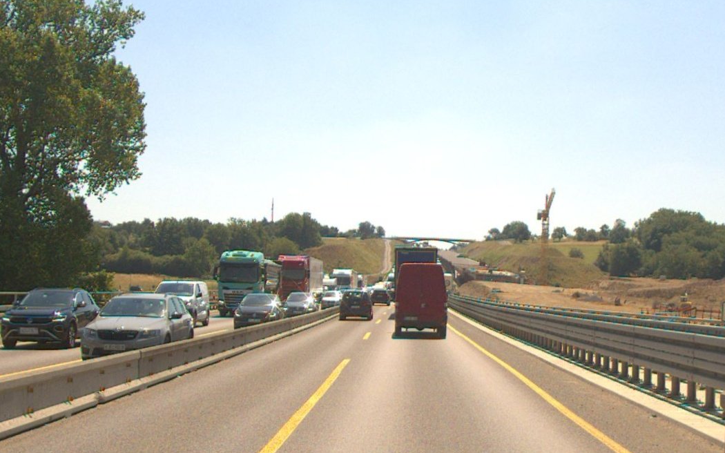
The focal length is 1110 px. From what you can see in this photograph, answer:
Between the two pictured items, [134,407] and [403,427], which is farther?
[134,407]

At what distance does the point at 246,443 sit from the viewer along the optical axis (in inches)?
450

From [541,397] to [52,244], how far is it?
61051 millimetres

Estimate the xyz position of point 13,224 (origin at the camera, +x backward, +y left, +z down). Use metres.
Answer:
(-74.51, 22.92, -0.09)

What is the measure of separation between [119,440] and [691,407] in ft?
25.6

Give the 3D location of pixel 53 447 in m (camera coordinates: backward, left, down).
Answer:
(-11.09, 3.06, 2.08)

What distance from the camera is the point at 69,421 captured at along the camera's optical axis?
13277mm

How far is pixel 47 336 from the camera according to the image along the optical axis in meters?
29.5

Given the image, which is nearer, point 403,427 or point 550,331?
point 403,427

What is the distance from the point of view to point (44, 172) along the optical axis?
264 feet

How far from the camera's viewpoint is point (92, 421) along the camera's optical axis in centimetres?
1341

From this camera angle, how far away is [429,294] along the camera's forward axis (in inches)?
1591

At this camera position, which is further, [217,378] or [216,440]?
[217,378]

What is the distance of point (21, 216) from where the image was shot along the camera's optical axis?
239 ft

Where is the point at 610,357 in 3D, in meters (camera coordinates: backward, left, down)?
(-23.14, -5.21, 2.62)

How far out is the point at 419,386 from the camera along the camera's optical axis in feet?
62.5

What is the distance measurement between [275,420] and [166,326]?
10771 millimetres

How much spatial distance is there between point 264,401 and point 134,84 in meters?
66.1

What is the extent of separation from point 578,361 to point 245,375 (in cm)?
831

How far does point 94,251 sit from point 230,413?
65717mm

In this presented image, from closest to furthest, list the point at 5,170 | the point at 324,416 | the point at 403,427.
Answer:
the point at 403,427 → the point at 324,416 → the point at 5,170

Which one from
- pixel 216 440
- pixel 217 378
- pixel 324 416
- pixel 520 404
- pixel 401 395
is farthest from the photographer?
pixel 217 378

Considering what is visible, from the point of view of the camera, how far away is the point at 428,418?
1418 cm
